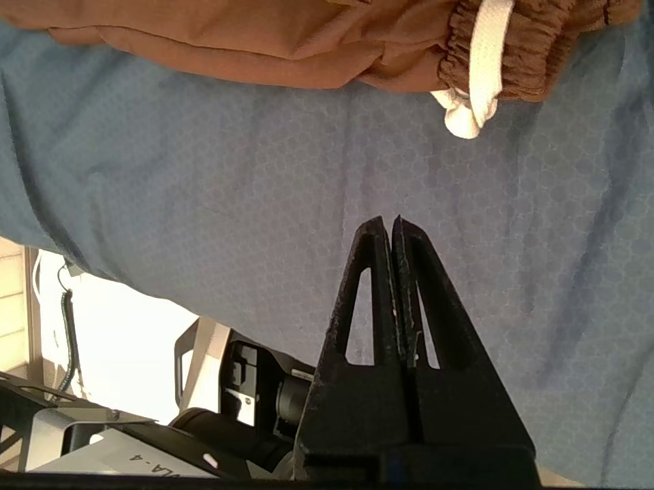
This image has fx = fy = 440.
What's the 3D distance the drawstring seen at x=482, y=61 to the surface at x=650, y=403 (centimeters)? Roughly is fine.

16 cm

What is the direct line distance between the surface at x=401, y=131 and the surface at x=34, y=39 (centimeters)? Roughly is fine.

29 cm

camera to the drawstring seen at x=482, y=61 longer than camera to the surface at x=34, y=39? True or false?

false

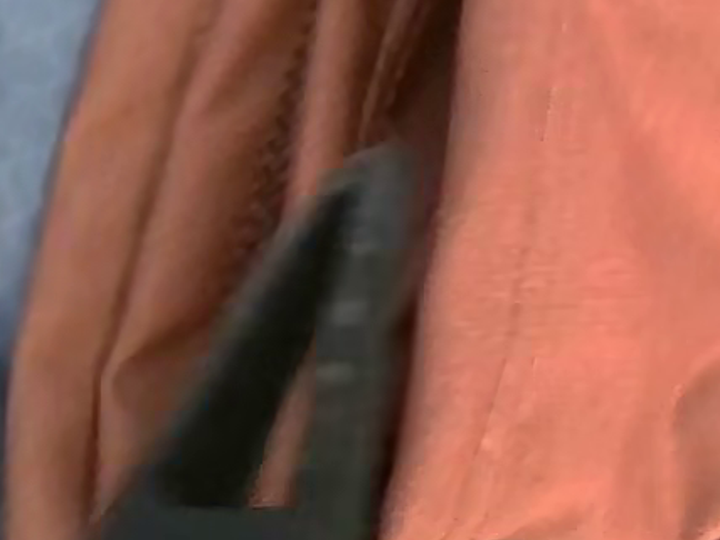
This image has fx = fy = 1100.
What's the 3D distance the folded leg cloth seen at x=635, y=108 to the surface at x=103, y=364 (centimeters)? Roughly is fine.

10 cm

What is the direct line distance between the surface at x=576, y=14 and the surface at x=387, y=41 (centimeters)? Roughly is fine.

3 cm

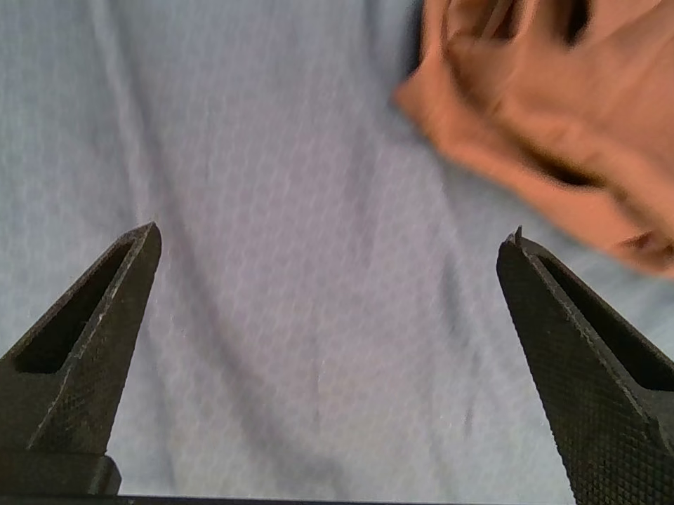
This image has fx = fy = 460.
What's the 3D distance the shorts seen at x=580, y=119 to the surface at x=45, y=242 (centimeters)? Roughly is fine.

25 cm

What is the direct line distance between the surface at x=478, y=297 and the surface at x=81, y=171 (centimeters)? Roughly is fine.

21 cm

